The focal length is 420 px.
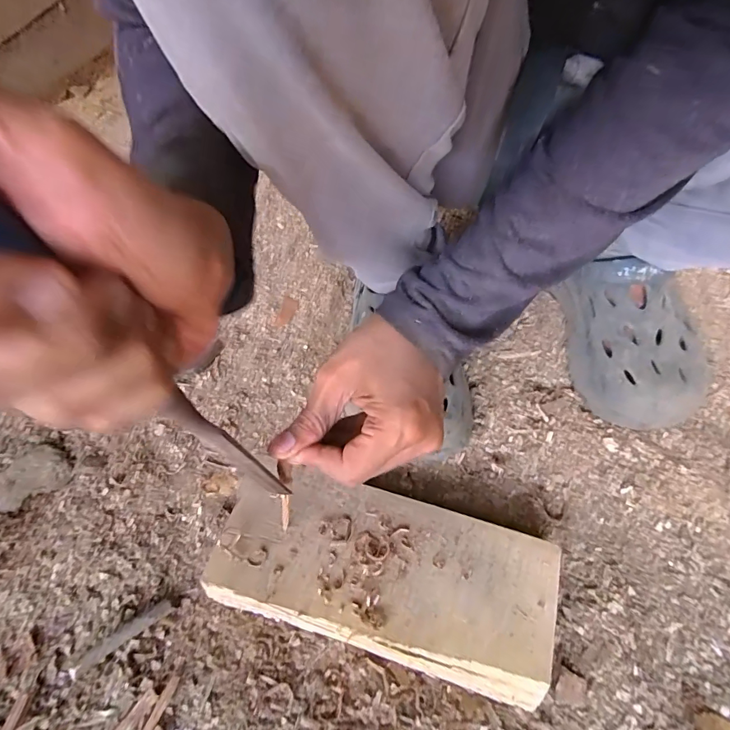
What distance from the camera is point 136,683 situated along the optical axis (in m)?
0.310

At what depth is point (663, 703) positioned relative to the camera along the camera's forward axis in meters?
0.290

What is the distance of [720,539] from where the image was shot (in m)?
0.353

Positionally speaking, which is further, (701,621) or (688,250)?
(688,250)

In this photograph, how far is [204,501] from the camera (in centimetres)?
39.2

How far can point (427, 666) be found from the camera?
293 millimetres

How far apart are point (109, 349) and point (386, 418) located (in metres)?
0.145

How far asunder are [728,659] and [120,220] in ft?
1.532

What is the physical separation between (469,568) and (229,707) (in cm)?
19.9

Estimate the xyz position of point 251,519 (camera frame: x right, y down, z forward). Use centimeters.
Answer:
(-9.5, 12.9, 35.0)

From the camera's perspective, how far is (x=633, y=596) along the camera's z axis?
1.078 feet

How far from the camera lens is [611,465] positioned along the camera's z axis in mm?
383

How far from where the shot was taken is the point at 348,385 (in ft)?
0.842

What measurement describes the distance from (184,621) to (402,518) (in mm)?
195

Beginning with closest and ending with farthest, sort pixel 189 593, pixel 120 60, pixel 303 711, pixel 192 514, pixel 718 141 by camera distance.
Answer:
1. pixel 718 141
2. pixel 120 60
3. pixel 303 711
4. pixel 189 593
5. pixel 192 514

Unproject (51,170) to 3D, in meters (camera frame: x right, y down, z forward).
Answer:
(-0.082, -0.051, 0.109)

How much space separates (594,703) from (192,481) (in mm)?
365

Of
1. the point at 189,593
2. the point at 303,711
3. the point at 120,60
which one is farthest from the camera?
the point at 189,593

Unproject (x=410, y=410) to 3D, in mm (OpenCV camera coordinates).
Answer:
(25, 26, 234)

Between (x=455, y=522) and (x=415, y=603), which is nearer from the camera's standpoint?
(x=415, y=603)

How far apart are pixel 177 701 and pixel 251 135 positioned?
1.240ft

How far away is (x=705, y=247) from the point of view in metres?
0.349

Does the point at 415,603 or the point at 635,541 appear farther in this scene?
the point at 635,541
